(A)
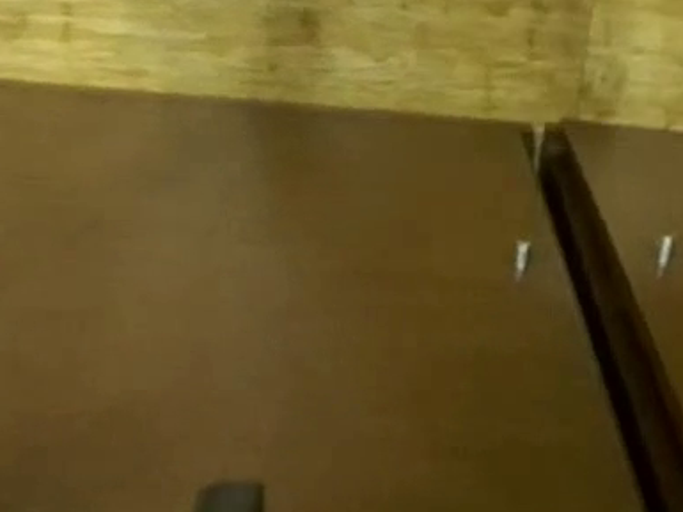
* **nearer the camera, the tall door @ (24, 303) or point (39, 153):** the tall door @ (24, 303)
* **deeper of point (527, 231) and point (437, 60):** point (437, 60)
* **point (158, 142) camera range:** 1.065 metres
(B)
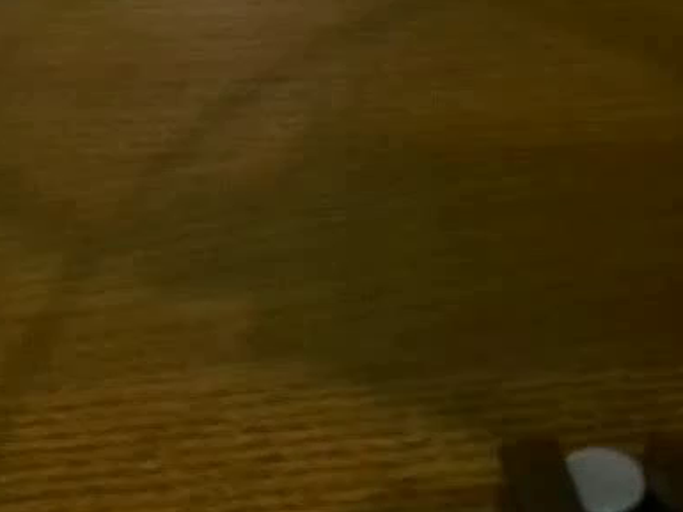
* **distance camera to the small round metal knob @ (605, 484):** 0.155 metres
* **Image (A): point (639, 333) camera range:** 0.745 metres
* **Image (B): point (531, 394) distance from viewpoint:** 0.204 metres
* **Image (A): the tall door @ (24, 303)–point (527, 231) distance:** 0.366 metres
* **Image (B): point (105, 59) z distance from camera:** 0.281 metres
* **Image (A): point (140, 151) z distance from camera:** 1.040 metres
